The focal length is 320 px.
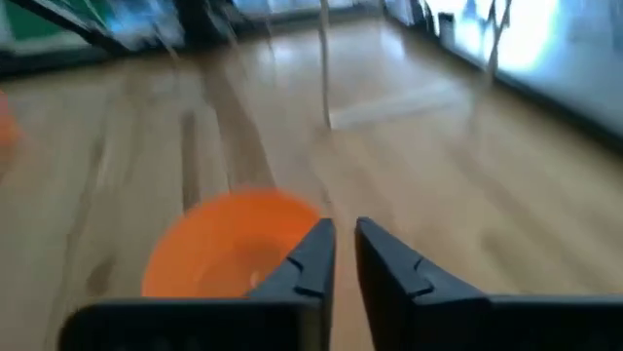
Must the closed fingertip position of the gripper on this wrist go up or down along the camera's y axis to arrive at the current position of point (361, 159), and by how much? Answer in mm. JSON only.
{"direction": "up", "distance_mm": 38}

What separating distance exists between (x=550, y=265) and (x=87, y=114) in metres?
0.547

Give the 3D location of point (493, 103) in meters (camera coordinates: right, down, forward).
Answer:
(0.212, -0.090, 0.385)

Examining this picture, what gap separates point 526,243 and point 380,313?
22.2 cm

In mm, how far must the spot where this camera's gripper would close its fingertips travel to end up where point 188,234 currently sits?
157

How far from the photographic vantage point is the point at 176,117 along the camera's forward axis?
0.413m

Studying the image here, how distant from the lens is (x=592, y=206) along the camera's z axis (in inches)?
10.46

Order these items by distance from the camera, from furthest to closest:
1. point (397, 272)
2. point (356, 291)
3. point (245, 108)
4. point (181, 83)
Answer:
point (181, 83) > point (245, 108) > point (356, 291) > point (397, 272)

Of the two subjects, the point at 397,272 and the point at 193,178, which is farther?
the point at 193,178

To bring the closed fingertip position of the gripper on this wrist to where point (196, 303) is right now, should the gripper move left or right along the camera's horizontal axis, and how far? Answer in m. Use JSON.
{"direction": "left", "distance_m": 0.024}

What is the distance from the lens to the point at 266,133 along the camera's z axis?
1.226 ft

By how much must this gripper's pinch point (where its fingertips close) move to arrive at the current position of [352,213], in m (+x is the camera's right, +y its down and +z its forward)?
(0.020, 0.012, 0.170)

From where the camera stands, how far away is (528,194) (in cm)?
28.0

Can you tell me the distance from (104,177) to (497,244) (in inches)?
14.93

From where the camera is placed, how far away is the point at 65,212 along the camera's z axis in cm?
30.5

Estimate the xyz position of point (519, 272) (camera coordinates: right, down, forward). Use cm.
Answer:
(14.5, 6.8, 22.9)

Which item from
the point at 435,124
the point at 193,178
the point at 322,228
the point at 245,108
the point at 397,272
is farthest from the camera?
the point at 245,108

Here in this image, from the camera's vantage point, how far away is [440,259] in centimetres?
24.1

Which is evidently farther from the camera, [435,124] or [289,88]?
[289,88]

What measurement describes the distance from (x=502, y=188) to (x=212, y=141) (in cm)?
30.4

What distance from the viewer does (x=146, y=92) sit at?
467mm

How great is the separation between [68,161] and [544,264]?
475mm

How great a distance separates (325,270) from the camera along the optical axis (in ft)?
0.230

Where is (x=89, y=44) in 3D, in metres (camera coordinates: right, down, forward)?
(-0.417, -0.244, 0.580)

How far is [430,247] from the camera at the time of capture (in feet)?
0.818

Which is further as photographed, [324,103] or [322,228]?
[324,103]

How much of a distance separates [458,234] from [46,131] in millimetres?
501
